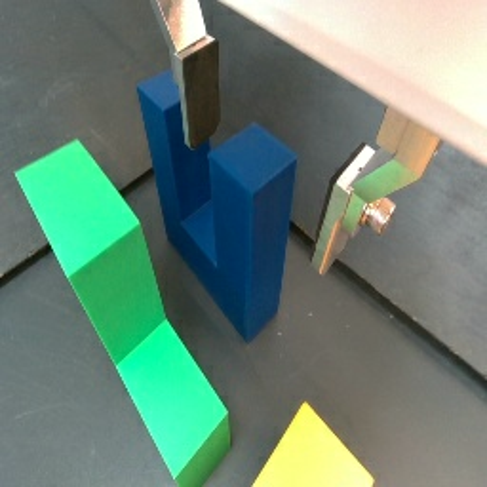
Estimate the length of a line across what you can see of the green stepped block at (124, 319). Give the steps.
Real size ≈ 3.0 cm
Edges: (98, 332), (161, 301)
Apparent size = √((161 − 98)² + (332 − 301)²) = 70 px
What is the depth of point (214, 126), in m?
0.182
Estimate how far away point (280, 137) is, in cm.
25.7
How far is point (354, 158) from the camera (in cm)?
11.3
